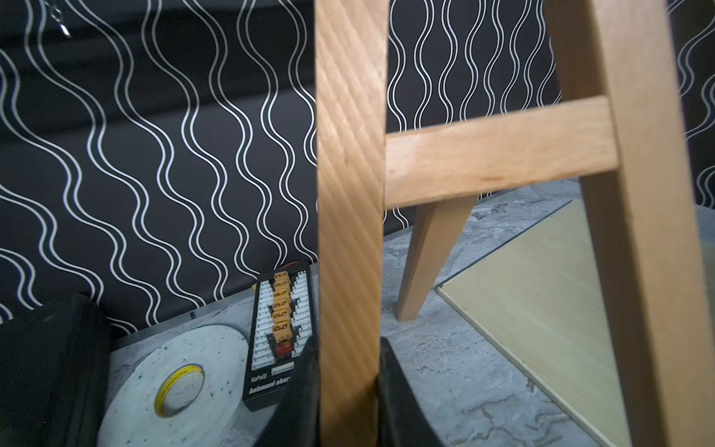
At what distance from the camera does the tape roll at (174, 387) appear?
22.8 cm

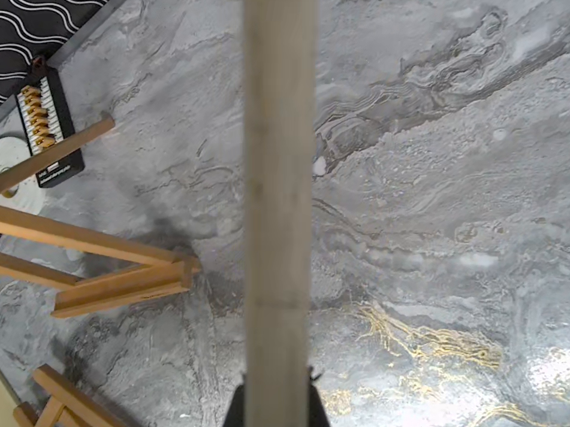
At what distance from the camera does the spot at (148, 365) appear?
52.2 cm

